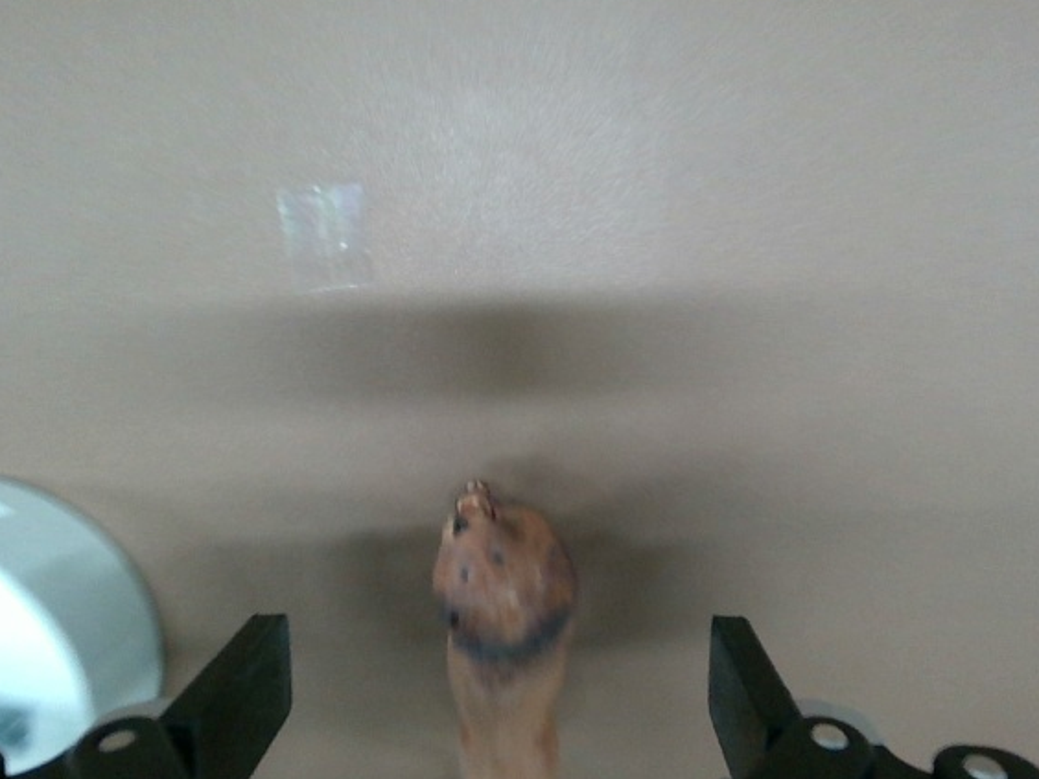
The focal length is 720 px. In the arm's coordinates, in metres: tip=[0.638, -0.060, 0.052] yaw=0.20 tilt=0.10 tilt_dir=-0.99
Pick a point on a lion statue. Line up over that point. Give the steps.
Lion statue: pixel (501, 641)
Going straight down, the gripper lands at: (502, 633)
Error right in the picture ≈ 0.000 m
Error up in the picture ≈ 0.006 m
Picture right, in the arm's axes = (cos(yaw), sin(yaw)) = (cos(0.20), sin(0.20)) = (0.980, 0.199)
Picture up, in the arm's axes = (-sin(yaw), cos(yaw)) = (-0.199, 0.980)
Move = error right · picture right + error up · picture up = 0.000 · (0.980, 0.199) + 0.006 · (-0.199, 0.980) = (-0.001, 0.006) m
Goal = tip + move = (0.638, -0.060) + (-0.001, 0.006) = (0.637, -0.054) m
Length of the move = √((-0.001)² + 0.006²) = 0.006 m
Lined up before the move (within 0.02 m)? 0.006 < 0.02, so yes
